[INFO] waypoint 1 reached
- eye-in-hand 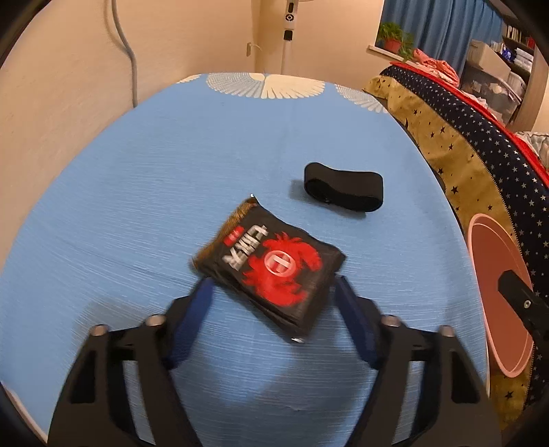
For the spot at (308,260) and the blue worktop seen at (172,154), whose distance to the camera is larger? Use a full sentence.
Of the two, the spot at (308,260) and the blue worktop seen at (172,154), the farther is the blue worktop seen at (172,154).
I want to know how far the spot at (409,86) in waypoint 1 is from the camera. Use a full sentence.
Seen from the camera, the spot at (409,86) in waypoint 1 lies at a depth of 21.5 inches.
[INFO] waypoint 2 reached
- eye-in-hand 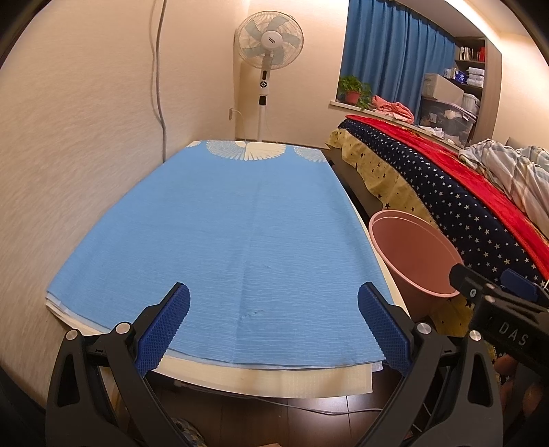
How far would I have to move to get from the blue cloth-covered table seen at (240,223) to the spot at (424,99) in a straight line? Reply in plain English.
Straight-line distance, the blue cloth-covered table seen at (240,223) to the spot at (424,99): 110.8 inches.
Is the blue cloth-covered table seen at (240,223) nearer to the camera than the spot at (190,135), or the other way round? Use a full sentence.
In the depth comparison of the spot at (190,135) and the blue cloth-covered table seen at (240,223), the closer one is the blue cloth-covered table seen at (240,223).
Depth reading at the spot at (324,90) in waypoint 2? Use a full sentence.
From where the picture was taken, the spot at (324,90) in waypoint 2 is about 55.5 inches away.
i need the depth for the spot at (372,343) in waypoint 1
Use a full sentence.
Relative to the camera, the spot at (372,343) in waypoint 1 sits at a depth of 2.5 inches.
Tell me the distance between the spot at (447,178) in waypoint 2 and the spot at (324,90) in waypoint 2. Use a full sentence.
Taking depth into account, the spot at (447,178) in waypoint 2 and the spot at (324,90) in waypoint 2 are 54.9 inches apart.
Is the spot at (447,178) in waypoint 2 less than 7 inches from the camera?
Nope.
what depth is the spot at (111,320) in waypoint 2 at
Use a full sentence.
In camera coordinates, the spot at (111,320) in waypoint 2 has a depth of 6.4 inches.
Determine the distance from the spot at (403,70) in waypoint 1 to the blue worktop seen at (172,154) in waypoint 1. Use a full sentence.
As the crow flies, the spot at (403,70) in waypoint 1 to the blue worktop seen at (172,154) in waypoint 1 is 38.1 inches.
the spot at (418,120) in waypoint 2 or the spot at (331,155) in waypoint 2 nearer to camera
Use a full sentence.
Comparing how far the spot at (418,120) in waypoint 2 and the spot at (331,155) in waypoint 2 are from the camera, the nearer is the spot at (331,155) in waypoint 2.
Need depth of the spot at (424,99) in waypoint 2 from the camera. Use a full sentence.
The distance from the camera to the spot at (424,99) in waypoint 2 is 69.4 inches.
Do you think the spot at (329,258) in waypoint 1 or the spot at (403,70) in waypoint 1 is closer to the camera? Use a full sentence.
In the comparison between the spot at (329,258) in waypoint 1 and the spot at (403,70) in waypoint 1, the closer to the camera is the spot at (329,258) in waypoint 1.
